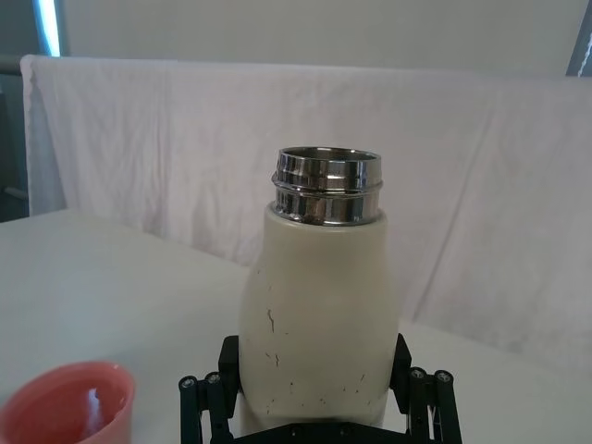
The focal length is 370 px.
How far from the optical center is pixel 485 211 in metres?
0.445

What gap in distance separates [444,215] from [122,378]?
0.398 meters

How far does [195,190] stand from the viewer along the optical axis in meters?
0.672

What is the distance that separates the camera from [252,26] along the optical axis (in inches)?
31.87

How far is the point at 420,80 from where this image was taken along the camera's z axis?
45.0 centimetres

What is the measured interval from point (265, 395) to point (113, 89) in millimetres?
749

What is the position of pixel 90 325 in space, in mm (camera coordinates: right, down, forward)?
(-235, 109, 406)

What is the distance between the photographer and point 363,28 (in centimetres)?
70.0

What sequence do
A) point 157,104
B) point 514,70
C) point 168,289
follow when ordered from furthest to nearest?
point 157,104, point 514,70, point 168,289

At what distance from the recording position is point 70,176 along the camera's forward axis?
0.838 meters

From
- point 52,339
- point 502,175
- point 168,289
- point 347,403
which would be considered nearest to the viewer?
point 347,403

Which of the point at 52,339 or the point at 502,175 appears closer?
the point at 52,339

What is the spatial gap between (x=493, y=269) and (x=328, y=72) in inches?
13.52

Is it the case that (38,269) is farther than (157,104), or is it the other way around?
(157,104)

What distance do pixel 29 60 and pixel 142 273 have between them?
63.9cm

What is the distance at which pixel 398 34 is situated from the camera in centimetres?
67.3

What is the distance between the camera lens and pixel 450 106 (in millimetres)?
438

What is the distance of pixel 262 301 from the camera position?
0.141 meters

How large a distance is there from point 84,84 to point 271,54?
39.5 cm

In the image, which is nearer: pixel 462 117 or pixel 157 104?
pixel 462 117

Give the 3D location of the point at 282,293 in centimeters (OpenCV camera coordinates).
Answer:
(-0.6, 2.4, 13.5)

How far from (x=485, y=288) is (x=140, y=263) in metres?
0.495

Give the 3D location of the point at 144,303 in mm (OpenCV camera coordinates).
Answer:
(-194, 96, 457)
